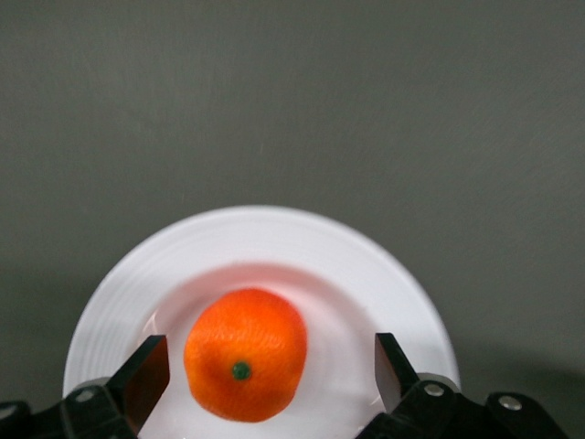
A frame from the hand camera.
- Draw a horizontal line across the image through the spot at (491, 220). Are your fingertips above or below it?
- In the image, the fingertips are below the spot at (491, 220).
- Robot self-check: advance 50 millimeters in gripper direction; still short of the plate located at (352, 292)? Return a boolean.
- false
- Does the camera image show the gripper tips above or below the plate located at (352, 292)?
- The gripper tips appear below the plate located at (352, 292) in the camera image.
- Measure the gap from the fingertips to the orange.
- The fingertips are 14 millimeters from the orange.
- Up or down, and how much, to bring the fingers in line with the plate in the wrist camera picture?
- Moving 22 millimeters up aligns it.
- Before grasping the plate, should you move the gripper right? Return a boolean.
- true
